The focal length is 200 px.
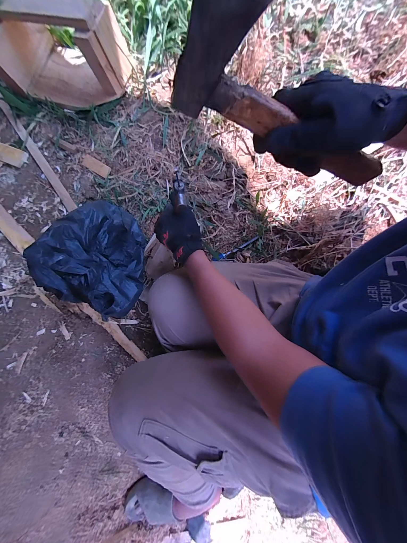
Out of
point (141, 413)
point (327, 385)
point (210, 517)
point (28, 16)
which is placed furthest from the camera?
point (210, 517)

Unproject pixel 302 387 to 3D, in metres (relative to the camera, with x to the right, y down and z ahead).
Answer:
(0.106, 0.125, 0.212)

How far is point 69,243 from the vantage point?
437 mm

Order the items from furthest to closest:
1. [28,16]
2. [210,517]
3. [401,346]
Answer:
[210,517], [28,16], [401,346]

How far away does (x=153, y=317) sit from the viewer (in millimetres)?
457

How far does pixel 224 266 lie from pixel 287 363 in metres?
0.26

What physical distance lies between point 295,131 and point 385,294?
0.23 m

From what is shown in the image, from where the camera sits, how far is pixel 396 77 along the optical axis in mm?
432

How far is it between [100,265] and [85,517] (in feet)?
2.38

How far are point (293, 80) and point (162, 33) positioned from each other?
0.38 meters

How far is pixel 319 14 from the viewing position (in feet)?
1.53

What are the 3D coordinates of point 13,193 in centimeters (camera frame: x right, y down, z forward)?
(-59.1, -24.2, 61.7)

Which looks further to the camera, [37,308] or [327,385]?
[37,308]

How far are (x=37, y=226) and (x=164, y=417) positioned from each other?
0.63 metres

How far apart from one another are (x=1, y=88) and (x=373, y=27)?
38.05 inches

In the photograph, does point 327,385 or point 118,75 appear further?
point 118,75

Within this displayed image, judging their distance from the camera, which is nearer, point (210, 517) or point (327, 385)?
point (327, 385)

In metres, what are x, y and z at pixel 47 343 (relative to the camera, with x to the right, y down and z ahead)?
(-0.433, 0.199, 0.548)

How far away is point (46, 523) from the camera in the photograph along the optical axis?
1.766ft

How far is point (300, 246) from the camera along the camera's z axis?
0.54 metres

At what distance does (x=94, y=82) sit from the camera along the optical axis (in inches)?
23.55

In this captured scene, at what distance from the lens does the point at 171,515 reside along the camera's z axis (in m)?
0.57

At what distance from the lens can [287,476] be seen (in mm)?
274
